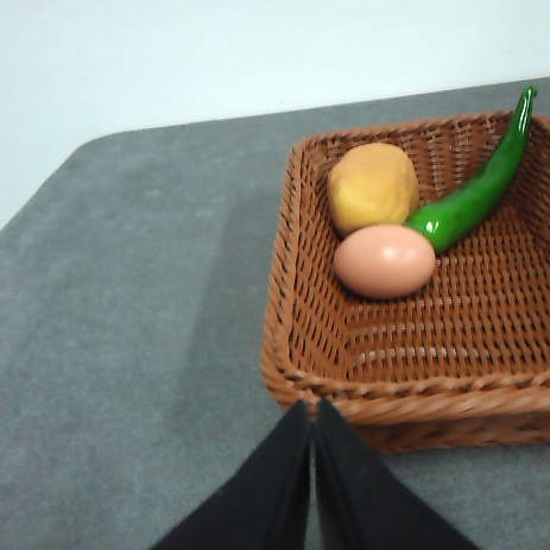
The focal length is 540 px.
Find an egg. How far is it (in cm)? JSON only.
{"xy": [384, 260], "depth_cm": 30.4}
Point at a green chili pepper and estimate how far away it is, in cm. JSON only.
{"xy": [448, 219], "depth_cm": 34.7}
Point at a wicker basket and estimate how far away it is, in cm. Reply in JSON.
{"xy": [543, 333], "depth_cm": 29.2}
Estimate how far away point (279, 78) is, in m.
0.678
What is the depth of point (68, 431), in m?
0.282
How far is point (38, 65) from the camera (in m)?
0.650
